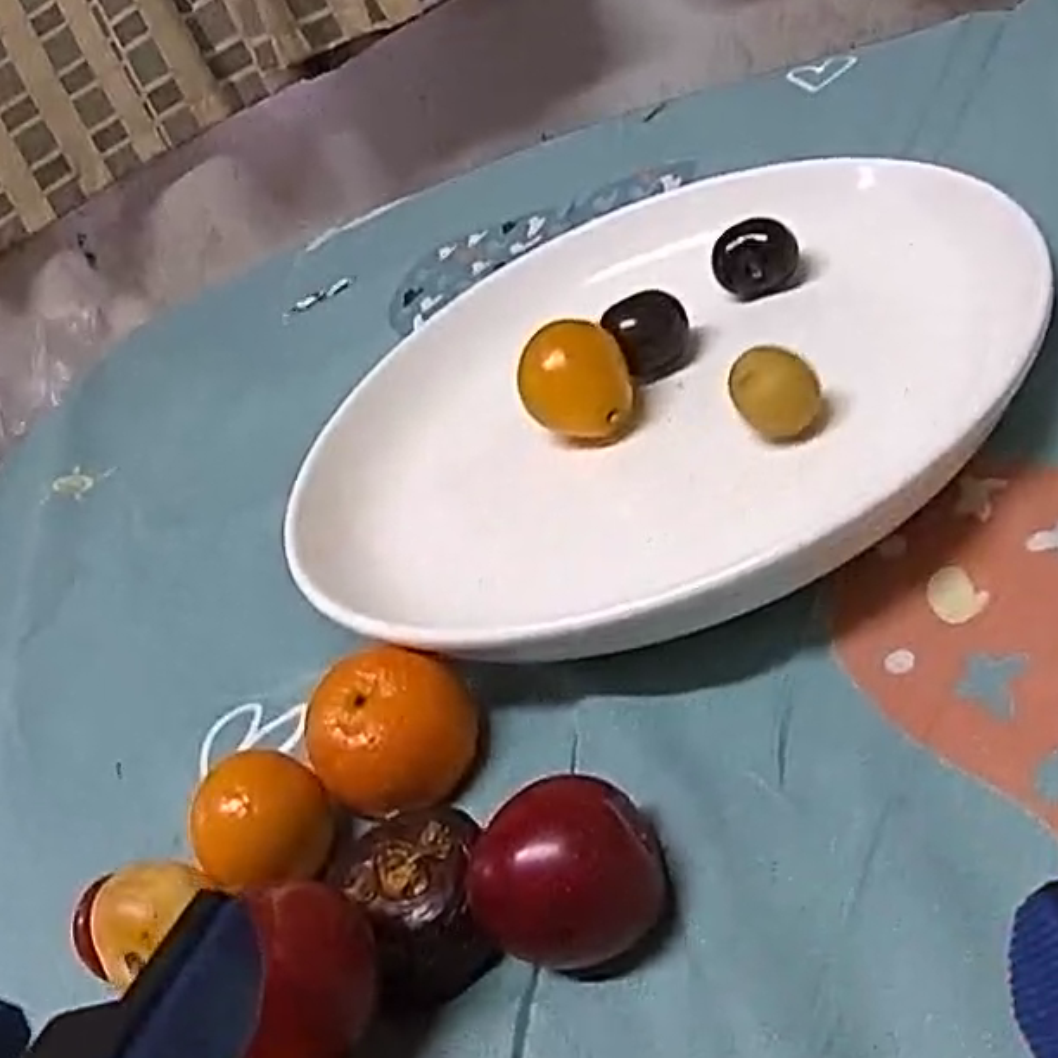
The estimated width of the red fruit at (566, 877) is 4 centimetres.
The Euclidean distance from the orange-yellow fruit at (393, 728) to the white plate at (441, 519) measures 12 centimetres.
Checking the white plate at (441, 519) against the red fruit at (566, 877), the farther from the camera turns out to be the white plate.
